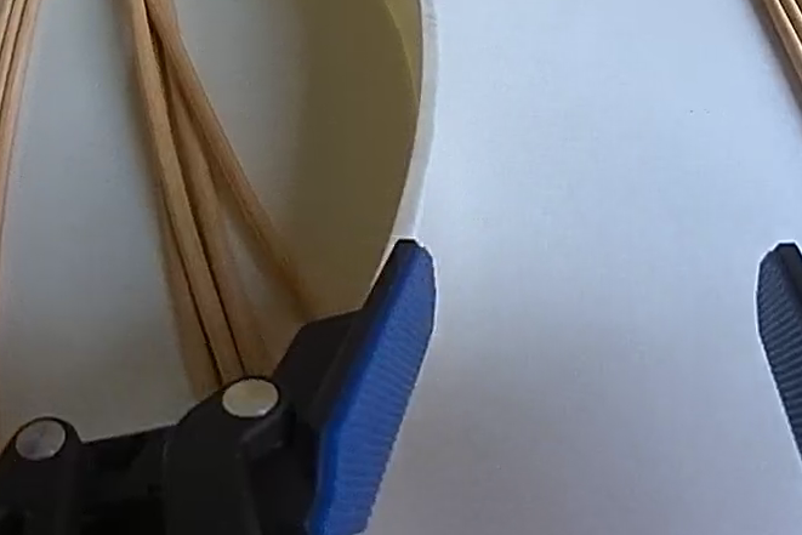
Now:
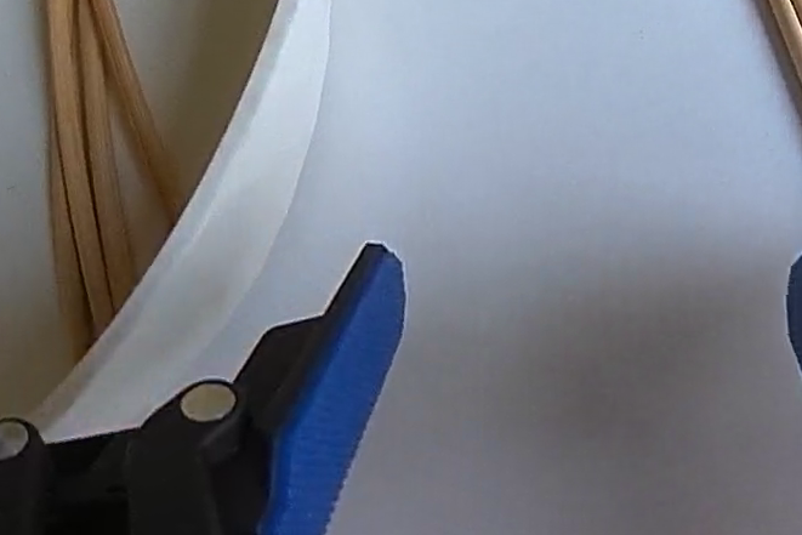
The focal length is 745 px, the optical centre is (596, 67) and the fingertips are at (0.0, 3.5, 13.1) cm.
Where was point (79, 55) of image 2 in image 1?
[182, 153]
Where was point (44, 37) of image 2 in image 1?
[143, 134]
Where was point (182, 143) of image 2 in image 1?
[302, 240]
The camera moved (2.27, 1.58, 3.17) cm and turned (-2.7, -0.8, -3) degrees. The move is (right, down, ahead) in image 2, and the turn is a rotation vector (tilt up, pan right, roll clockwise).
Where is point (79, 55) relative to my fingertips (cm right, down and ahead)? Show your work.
In image 1: (182, 153)
Lens distortion: too large to triangulate
Depth ≈ 18.6 cm
Right of the camera ≈ -15.7 cm
Down from the camera ≈ -0.4 cm
Offset = (right, down, depth) − fingertips = (-15.7, -0.4, 18.6) − (0.0, 3.5, 13.1) = (-15.7, -3.9, 5.5) cm
Would closing now pinch that exact spot? no
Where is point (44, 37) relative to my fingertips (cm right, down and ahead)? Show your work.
In image 1: (143, 134)
Lens distortion: too large to triangulate
Depth ≈ 19.0 cm
Right of the camera ≈ -17.7 cm
Down from the camera ≈ -1.0 cm
Offset = (right, down, depth) − fingertips = (-17.7, -1.0, 19.0) − (0.0, 3.5, 13.1) = (-17.7, -4.5, 5.9) cm
Would closing now pinch that exact spot? no
